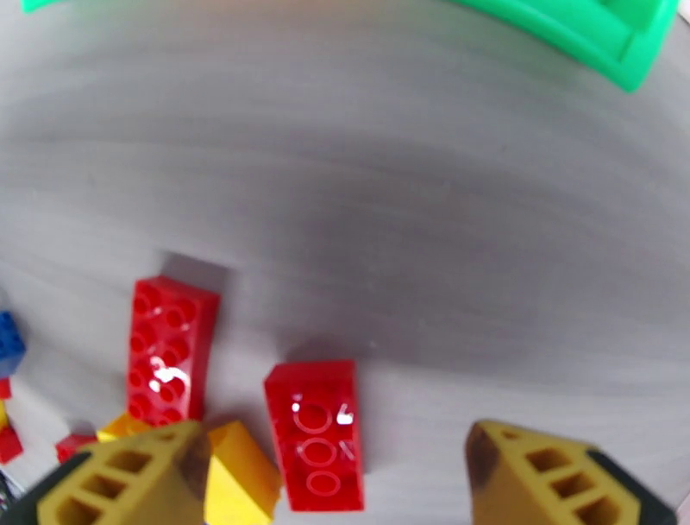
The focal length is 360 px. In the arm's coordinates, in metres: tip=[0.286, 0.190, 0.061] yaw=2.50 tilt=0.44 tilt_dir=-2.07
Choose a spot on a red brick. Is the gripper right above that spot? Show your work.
Red brick: at (314, 432)
Going straight down, the gripper lands at: (353, 403)
Gap right in the picture: about -0.014 m
Gap up in the picture: about -0.012 m
Picture right, in the arm's axes = (cos(yaw), sin(yaw)) = (cos(2.50), sin(2.50)) = (-0.801, 0.598)
Picture up, in the arm's axes = (-sin(yaw), cos(yaw)) = (-0.598, -0.801)
Move = gap right * picture right + gap up * picture up = -0.014 * (-0.801, 0.598) + (-0.012) * (-0.598, -0.801) = (0.018, 0.001) m
Target = tip + move = (0.286, 0.190) + (0.018, 0.001) = (0.304, 0.191) m
Distance to move = sqrt(0.018^2 + 0.001^2) = 0.018 m
Lined up (within 0.02 m)? 0.018 < 0.02, so yes
